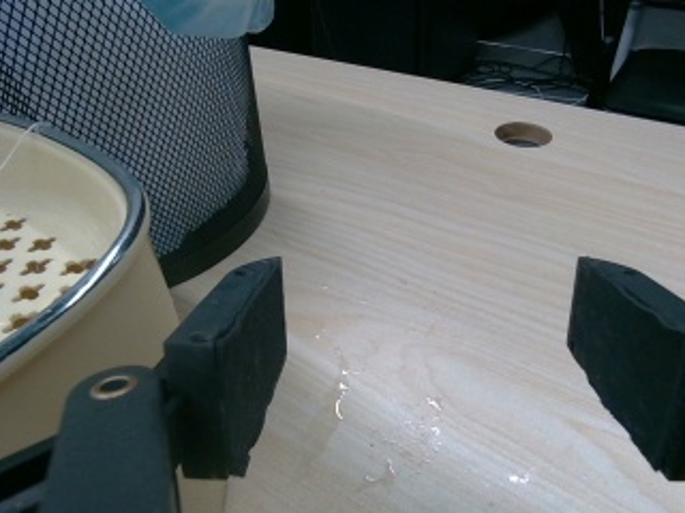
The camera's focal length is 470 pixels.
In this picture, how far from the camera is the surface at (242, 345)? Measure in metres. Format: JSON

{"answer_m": 0.076}

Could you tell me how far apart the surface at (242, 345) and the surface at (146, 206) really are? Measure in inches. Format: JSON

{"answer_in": 2.3}

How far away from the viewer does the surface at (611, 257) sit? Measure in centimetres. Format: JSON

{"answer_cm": 27.6}

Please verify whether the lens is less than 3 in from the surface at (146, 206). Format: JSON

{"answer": false}

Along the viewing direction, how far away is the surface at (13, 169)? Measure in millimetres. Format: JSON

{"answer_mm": 163}

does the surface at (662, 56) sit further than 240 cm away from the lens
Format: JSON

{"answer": false}

